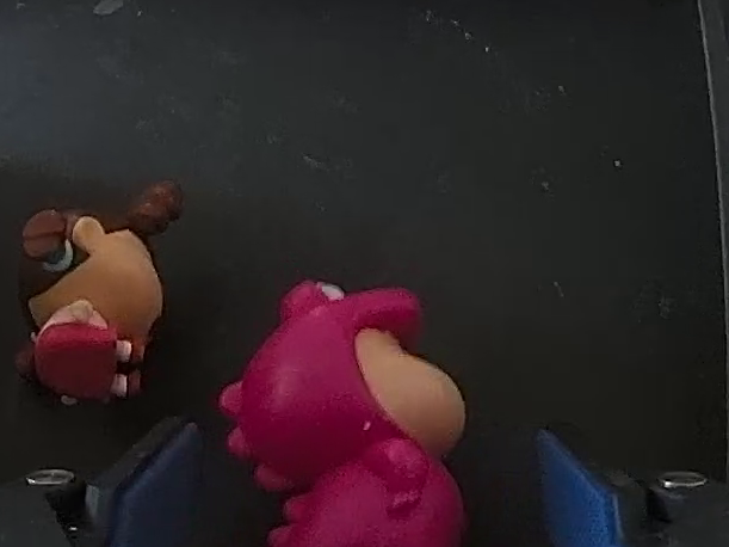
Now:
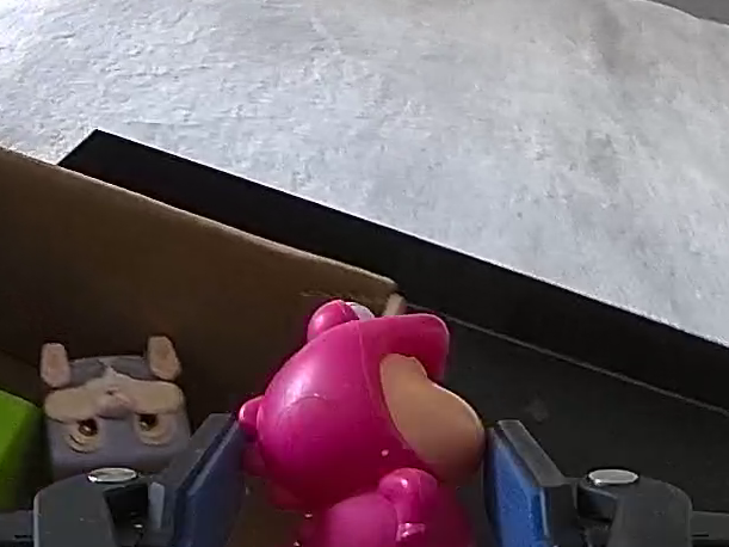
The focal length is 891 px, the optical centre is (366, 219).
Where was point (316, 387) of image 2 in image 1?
moved
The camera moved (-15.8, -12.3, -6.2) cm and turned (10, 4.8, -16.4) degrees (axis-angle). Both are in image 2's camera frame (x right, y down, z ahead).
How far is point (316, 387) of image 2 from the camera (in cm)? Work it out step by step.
Same point in image 1: it moved, so can't triangulate
Depth ≈ 13.3 cm
